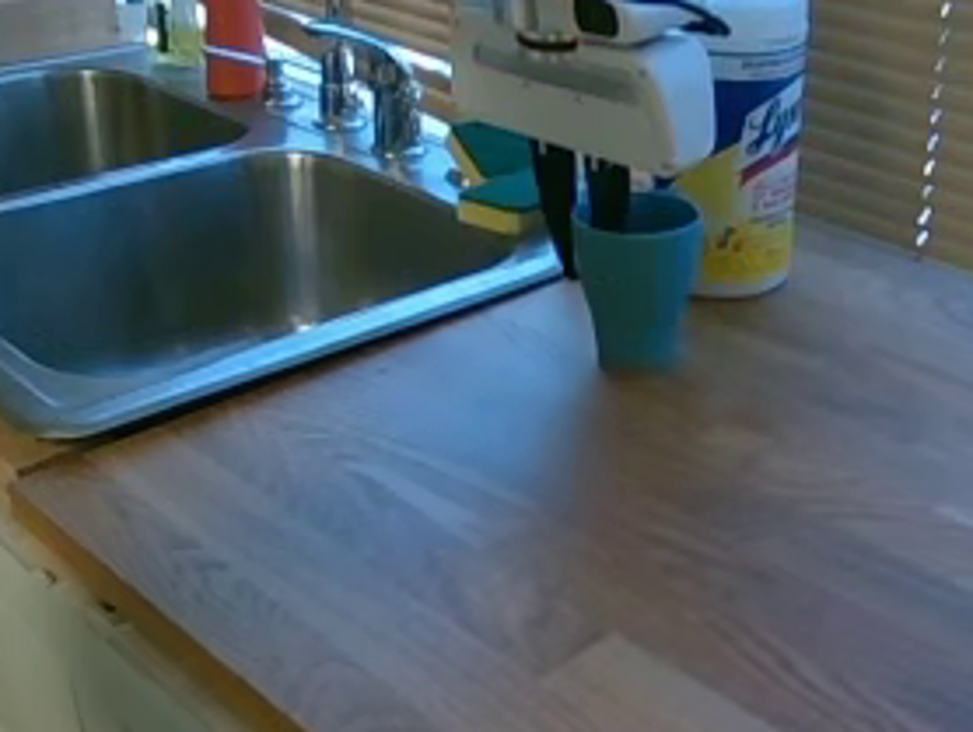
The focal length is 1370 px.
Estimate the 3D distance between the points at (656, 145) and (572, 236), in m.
0.133
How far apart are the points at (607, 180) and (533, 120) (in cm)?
6.2
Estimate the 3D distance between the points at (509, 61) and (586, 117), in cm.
7.2
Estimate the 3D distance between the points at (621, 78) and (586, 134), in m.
0.049
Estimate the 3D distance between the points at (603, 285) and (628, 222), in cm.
4.4
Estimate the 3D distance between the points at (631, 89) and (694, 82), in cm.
3.7
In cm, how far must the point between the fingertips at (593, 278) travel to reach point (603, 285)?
2.5
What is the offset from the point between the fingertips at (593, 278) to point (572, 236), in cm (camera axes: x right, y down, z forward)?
-1.4, -2.6, -0.8
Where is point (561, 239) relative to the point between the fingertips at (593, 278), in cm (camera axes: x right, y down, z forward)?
-2.0, -2.3, -1.2
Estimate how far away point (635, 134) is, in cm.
78.6
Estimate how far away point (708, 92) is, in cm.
77.2
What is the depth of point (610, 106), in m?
0.791
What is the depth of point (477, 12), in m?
0.839
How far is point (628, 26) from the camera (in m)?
0.732
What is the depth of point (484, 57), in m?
0.857
